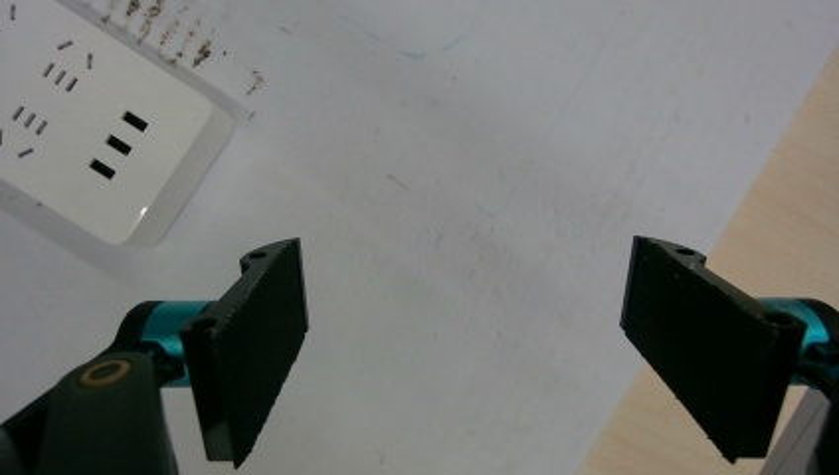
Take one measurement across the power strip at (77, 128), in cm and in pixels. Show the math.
True size ≈ 8.5 cm
Edge pixels: (36, 198), (127, 47)
Size in the image = √((127 - 36)² + (198 - 47)²) = 176 px
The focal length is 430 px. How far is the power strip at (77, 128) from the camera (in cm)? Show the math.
Depth = focal length × true size / size in the image = 430 × 8.5 / 176 = 20.8 cm
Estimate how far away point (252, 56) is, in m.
0.240
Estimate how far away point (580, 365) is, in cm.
24.8
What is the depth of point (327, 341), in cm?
24.0
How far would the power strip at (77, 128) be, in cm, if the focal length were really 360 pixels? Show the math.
Depth = focal length × true size / size in the image = 360 × 8.5 / 176 = 17.4 cm
